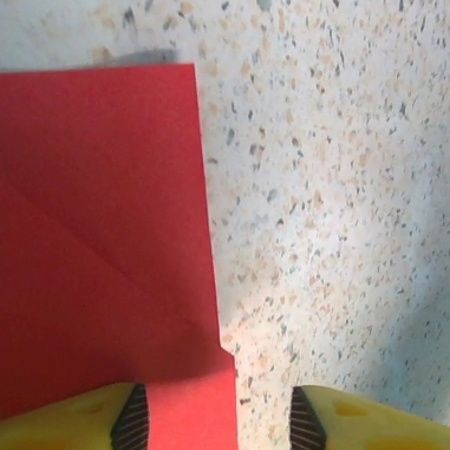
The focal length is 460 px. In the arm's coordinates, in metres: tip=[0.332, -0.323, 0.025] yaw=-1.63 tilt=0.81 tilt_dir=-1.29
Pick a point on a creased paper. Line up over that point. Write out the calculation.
Creased paper: at (36, 273)
Where the gripper would land: (182, 383)
Error right in the picture ≈ -0.030 m
Error up in the picture ≈ 0.031 m
Picture right, in the arm's axes = (cos(yaw), sin(yaw)) = (cos(-1.63), sin(-1.63)) = (-0.059, -0.998)
Picture up, in the arm's axes = (-sin(yaw), cos(yaw)) = (0.998, -0.059)
Move = error right · picture right + error up · picture up = -0.030 · (-0.059, -0.998) + 0.031 · (0.998, -0.059) = (0.033, 0.028) m
Target = tip + move = (0.332, -0.323) + (0.033, 0.028) = (0.365, -0.295) m
Length of the move = √(0.033² + 0.028²) = 0.043 m
Lined up before the move (within 0.02 m)? 0.043 ≥ 0.02, so no
